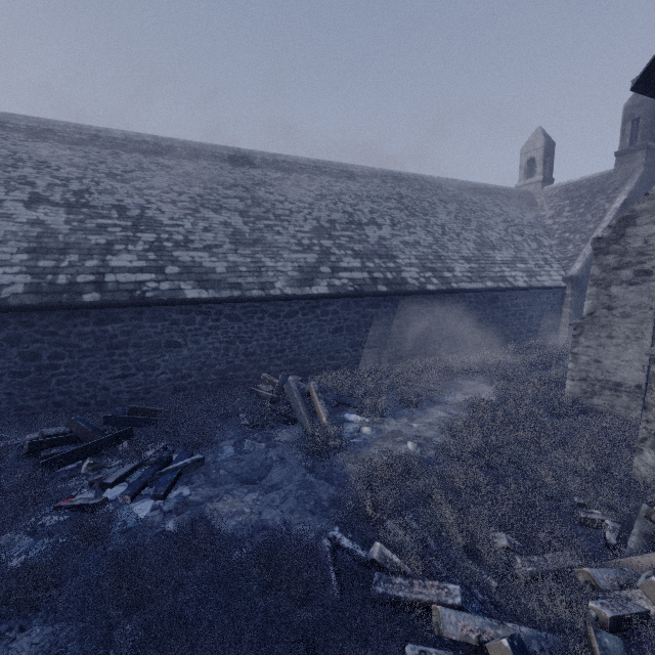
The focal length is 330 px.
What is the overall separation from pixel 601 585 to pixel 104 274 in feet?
33.0

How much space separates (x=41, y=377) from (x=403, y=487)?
317 inches

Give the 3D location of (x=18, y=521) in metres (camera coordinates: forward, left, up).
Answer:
(4.19, 3.95, -2.48)

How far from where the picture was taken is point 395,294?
10.9 metres

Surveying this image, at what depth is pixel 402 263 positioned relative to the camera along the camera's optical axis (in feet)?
39.6

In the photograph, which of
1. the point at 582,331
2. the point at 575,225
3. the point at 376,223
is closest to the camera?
the point at 582,331

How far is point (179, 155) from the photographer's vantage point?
13.2 m

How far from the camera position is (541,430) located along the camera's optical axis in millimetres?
6527

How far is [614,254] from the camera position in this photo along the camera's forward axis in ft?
23.3

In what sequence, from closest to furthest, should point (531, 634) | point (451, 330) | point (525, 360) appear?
1. point (531, 634)
2. point (525, 360)
3. point (451, 330)

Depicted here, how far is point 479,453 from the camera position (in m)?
5.73

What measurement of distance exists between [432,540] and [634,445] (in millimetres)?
4854

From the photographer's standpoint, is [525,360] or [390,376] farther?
[525,360]

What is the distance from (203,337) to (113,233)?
383 centimetres

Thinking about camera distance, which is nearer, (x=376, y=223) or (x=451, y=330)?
(x=451, y=330)

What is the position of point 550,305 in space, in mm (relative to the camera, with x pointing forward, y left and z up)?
(14703, -9994, 988)

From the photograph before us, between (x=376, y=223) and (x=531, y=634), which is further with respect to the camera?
(x=376, y=223)

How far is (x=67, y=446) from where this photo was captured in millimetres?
5953

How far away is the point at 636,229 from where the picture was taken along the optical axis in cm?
680

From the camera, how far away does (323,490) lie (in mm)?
5078

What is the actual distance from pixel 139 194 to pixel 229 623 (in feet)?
37.9

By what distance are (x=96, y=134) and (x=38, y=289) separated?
27.2 ft

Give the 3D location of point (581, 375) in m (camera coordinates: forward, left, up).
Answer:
(7.75, -6.02, -1.13)
